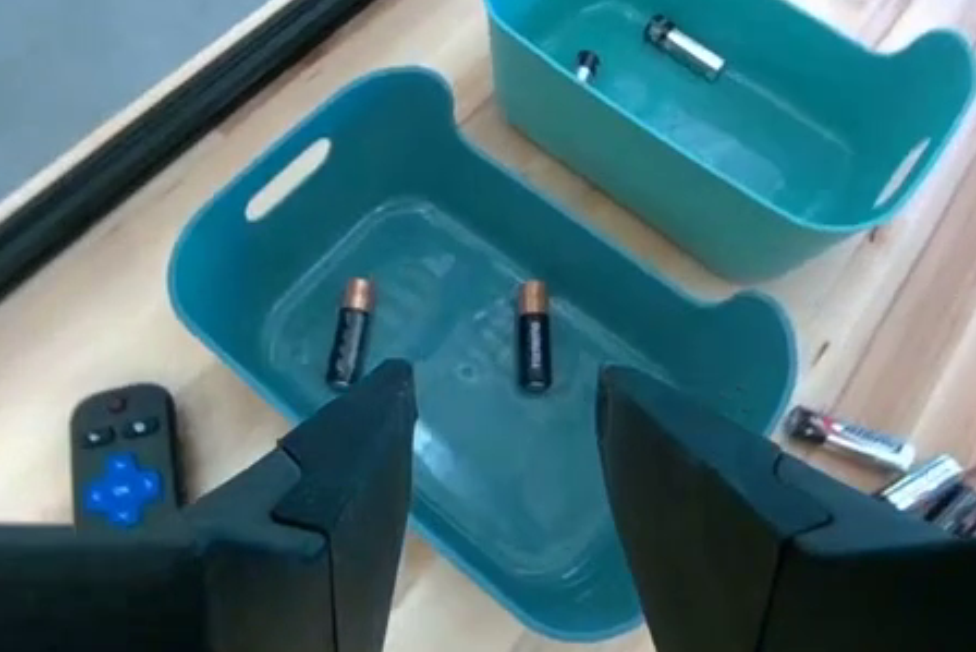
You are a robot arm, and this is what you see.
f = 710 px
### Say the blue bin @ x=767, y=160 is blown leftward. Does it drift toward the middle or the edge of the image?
the middle

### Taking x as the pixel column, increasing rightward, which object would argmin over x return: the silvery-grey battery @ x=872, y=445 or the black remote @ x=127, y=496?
the black remote

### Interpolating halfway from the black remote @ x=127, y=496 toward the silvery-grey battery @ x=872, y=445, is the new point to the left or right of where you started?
right

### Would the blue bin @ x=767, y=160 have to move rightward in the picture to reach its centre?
no

